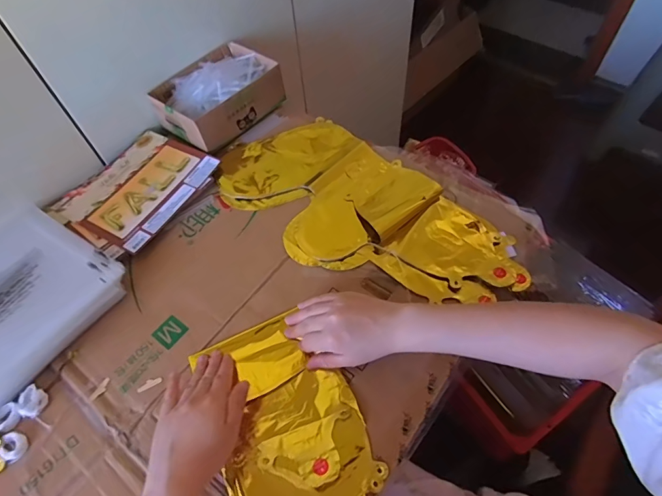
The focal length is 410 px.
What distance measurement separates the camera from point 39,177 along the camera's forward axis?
59.1 centimetres

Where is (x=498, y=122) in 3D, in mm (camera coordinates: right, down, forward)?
(792, -595, 1946)

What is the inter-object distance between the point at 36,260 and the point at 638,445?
0.679m

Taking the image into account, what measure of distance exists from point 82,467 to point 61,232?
31.5 centimetres

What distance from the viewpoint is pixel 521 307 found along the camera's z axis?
0.414 m

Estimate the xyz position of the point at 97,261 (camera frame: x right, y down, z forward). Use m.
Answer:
(-0.303, 0.017, 0.533)

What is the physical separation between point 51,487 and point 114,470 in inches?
2.45

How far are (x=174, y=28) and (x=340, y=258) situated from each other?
0.507m

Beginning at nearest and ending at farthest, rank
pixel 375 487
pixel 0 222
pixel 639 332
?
pixel 639 332, pixel 375 487, pixel 0 222

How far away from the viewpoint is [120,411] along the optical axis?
451 millimetres

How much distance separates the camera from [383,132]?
161.9 centimetres

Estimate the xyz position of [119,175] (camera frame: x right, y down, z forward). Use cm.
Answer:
(-33.1, -11.3, 64.4)

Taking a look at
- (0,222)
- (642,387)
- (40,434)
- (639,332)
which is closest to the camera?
(642,387)

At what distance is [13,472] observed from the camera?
42.3cm

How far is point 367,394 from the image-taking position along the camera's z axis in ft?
1.475

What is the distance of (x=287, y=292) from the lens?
52.0 centimetres

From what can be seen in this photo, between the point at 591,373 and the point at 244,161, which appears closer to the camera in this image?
the point at 591,373

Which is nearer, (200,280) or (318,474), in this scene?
(318,474)

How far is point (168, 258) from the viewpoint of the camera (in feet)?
1.836

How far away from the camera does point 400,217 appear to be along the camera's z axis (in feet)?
1.840

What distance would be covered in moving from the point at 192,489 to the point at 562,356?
0.346 meters

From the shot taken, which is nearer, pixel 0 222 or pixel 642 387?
pixel 642 387

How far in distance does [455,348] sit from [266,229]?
0.973 feet
